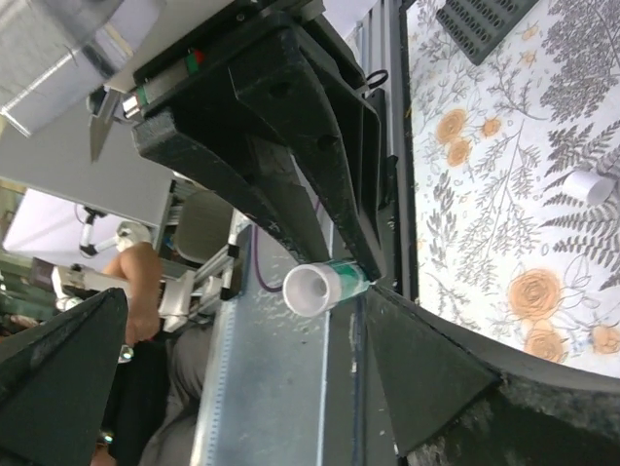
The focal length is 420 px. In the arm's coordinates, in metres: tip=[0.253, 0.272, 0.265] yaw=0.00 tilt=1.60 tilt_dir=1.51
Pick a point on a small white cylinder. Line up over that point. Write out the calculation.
Small white cylinder: at (588, 187)
Where the gripper would land: (309, 309)
Error right in the picture ≈ 0.049 m
Error up in the picture ≈ 0.133 m
Picture right, in the arm's axes = (cos(yaw), sin(yaw)) = (cos(0.00), sin(0.00)) = (1.000, 0.000)
Picture up, in the arm's axes = (-sin(yaw), cos(yaw)) = (0.000, 1.000)
Move = error right * picture right + error up * picture up = 0.049 * (1.000, 0.000) + 0.133 * (0.000, 1.000) = (0.049, 0.133) m
Goal = tip + move = (0.253, 0.272) + (0.049, 0.133) = (0.302, 0.405) m
Length of the move = sqrt(0.049^2 + 0.133^2) = 0.142 m
Already lined up (within 0.02 m)? 0.142 >= 0.02, so no
